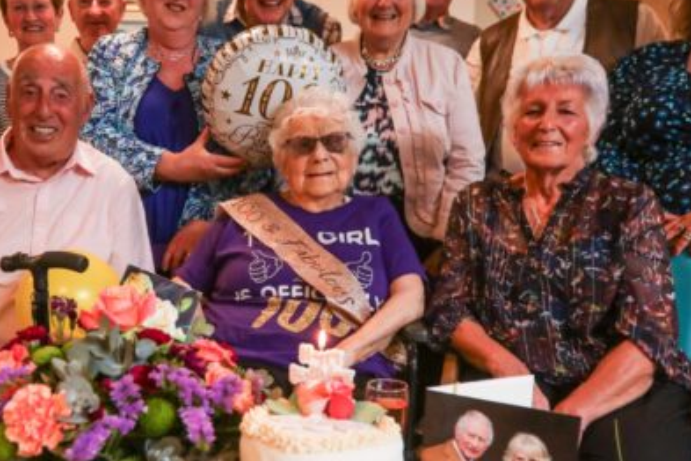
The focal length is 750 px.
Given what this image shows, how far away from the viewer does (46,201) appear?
1900 mm

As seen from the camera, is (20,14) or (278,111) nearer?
(278,111)

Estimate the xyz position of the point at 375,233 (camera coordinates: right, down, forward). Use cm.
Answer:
(7, 1, 203)

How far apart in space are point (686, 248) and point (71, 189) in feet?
5.17

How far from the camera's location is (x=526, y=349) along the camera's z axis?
6.15 ft

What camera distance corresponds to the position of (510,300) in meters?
1.91

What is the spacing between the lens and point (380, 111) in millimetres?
2322

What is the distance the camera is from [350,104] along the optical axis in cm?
217

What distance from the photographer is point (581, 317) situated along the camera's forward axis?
1.85 m

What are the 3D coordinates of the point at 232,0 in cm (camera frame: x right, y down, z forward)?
(-42, -83, 279)

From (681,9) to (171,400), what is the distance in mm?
2039

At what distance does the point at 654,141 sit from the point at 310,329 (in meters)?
1.13

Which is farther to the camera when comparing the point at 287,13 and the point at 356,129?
the point at 287,13

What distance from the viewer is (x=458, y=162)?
2.38 m

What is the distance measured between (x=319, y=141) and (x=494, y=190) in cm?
46

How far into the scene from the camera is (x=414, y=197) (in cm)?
237

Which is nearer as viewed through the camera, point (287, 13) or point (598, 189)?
point (598, 189)

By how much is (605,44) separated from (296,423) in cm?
237

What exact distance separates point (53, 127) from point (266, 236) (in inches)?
24.4

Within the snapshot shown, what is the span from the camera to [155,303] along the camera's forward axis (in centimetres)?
110

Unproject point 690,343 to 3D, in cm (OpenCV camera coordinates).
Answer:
(86, 30, 204)

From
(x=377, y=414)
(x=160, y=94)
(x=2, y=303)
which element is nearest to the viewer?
(x=377, y=414)

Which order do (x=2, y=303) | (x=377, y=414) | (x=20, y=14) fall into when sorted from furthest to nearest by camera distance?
(x=20, y=14), (x=2, y=303), (x=377, y=414)
